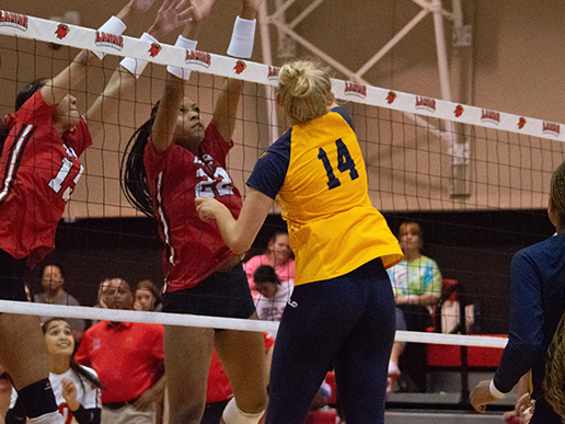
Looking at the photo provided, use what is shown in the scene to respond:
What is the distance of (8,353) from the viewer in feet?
29.6

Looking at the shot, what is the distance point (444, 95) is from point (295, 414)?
14.1 metres

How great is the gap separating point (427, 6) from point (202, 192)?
40.1ft

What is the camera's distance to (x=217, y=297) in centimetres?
974

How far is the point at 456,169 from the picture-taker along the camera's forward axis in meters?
22.0

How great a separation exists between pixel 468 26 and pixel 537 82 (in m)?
0.96

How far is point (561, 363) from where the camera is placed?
699 centimetres

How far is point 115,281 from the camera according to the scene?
1501 cm

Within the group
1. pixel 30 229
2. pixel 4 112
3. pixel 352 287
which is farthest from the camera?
pixel 4 112

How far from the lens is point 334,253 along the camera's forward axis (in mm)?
7806

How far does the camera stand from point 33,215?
9.33 metres

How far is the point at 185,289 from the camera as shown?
385 inches

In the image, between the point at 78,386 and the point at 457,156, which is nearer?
the point at 78,386

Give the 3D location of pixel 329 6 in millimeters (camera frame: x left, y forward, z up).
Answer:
(-534, 23241, 2364)

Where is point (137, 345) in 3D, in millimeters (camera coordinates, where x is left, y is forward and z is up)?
(1066, 14859, -982)

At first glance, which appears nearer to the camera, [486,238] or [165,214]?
[165,214]

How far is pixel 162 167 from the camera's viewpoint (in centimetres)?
996

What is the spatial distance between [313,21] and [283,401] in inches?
620

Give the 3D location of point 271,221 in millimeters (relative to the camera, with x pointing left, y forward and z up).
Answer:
(123, 21667, -105)

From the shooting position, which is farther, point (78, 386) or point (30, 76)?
point (30, 76)

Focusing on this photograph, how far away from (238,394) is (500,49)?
1324cm

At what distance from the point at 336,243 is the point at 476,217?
14366mm

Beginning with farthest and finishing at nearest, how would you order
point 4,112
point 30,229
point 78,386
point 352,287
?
point 4,112, point 78,386, point 30,229, point 352,287
